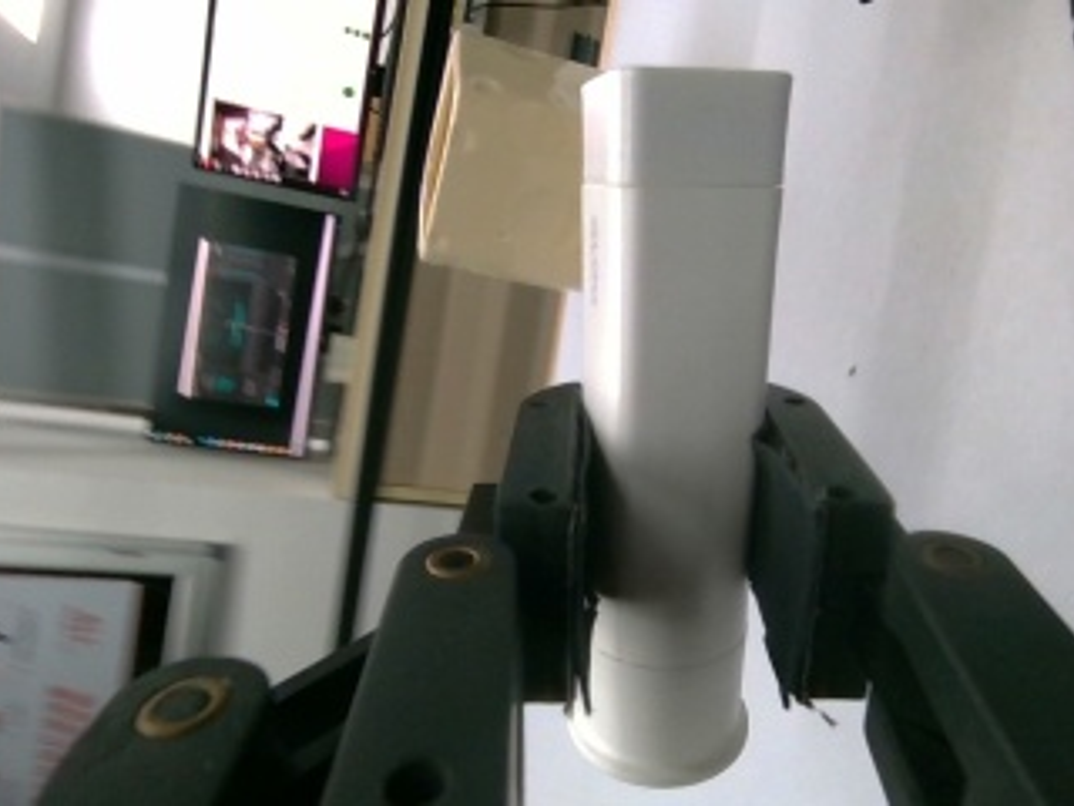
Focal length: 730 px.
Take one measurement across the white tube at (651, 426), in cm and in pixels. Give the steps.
Real span ~ 2.0 cm
Edge pixels: (595, 425), (756, 428)
Span in the image = sqrt((756 - 595)**2 + (428 - 425)**2) = 161 px
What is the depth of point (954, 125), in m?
0.181
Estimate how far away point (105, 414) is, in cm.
180.4
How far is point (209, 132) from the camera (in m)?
1.654
